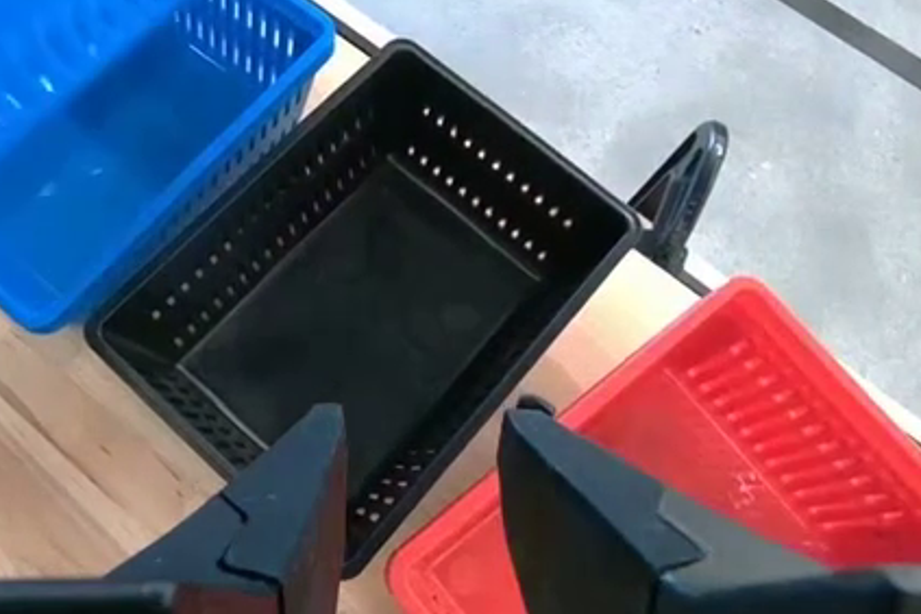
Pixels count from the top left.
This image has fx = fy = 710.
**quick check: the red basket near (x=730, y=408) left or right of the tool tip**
I'd say right.

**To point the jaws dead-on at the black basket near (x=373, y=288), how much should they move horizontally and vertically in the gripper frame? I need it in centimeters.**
Aligning the claw with the black basket near (x=373, y=288) in the gripper's own frame takes 0.4 centimeters left and 4.6 centimeters down.

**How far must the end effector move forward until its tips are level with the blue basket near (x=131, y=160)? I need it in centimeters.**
About 24.8 centimeters along the axis.

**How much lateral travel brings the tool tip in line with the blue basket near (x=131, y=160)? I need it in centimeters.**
Roughly 12.0 centimeters left for the blue basket near (x=131, y=160).

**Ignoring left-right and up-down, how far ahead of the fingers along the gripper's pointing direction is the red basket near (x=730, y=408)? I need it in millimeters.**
Looks like 157 millimeters.

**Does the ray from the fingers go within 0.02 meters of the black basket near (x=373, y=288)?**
No.

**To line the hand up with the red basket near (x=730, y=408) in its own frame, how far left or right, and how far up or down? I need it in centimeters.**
The alignment correction needed for the red basket near (x=730, y=408) in the gripper frame is 14.0 centimeters right and 8.0 centimeters down.

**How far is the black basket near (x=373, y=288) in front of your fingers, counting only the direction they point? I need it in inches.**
Around 8.1 inches forward.

